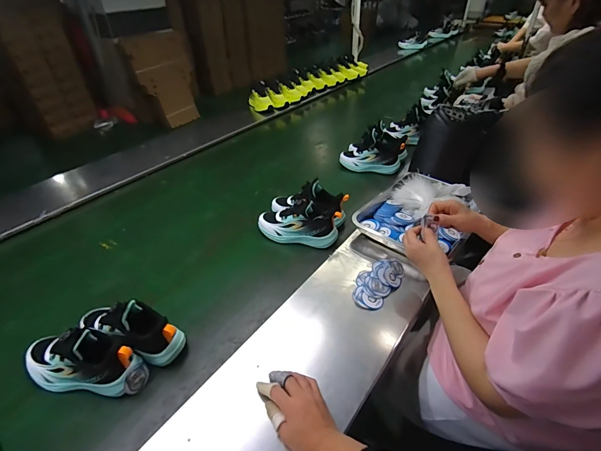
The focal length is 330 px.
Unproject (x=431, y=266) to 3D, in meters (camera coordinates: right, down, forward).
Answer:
(0.256, 0.080, 0.644)

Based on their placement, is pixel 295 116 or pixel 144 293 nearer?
pixel 144 293

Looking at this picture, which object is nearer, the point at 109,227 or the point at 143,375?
the point at 143,375

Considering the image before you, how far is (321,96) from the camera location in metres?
1.752

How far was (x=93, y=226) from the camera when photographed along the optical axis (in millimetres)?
941

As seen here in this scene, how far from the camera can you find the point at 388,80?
2102 millimetres

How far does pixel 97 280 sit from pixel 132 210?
0.292 metres

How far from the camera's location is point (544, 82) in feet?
1.406

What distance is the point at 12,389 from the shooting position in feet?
1.915

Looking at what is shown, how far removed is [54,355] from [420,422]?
0.710 meters

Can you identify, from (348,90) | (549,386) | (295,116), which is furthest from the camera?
(348,90)

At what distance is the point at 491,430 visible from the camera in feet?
1.902

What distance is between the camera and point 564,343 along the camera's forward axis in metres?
0.378

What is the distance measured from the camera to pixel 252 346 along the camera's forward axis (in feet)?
2.049

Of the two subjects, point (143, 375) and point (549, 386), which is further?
point (143, 375)

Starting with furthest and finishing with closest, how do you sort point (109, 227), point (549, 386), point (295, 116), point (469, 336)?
point (295, 116), point (109, 227), point (469, 336), point (549, 386)

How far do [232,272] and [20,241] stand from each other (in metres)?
0.616

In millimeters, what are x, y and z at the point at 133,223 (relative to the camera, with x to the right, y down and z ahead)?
(-482, -5, 956)

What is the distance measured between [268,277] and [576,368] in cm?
57.3

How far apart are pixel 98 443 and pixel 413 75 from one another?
8.053ft

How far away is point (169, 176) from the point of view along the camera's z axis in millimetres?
1156

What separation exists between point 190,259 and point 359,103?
1462 mm

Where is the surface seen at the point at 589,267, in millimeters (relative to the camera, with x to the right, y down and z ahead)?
(349, 51, 400)
